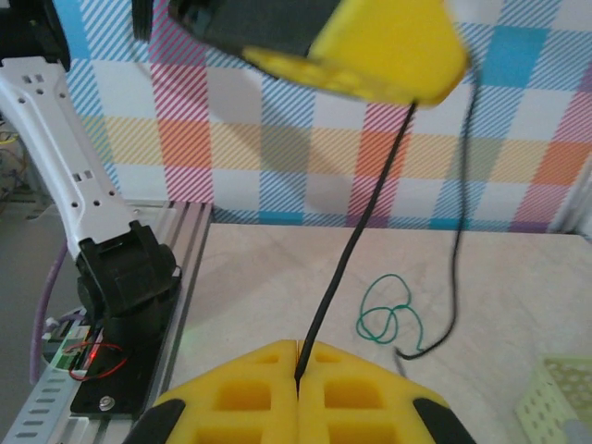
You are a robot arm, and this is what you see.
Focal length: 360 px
Pixel [261, 290] has a depth from the camera of fifty-one centimetres.
Between pixel [565, 181] and pixel [379, 87], the one that comes first in depth is pixel [379, 87].
Comparing pixel [130, 273] and pixel [69, 293], the smaller distance from the camera belongs to pixel [130, 273].
Along the camera's viewing axis, pixel [142, 303] is thirty-seven centimetres out.
Straight-line distance, pixel [565, 181] to pixel [261, 290]: sixty-three centimetres.
The vector from pixel [98, 197] to pixel [130, 273] has a length of eight centimetres.
From the lens, pixel [98, 197] is about thirty-five centimetres away.
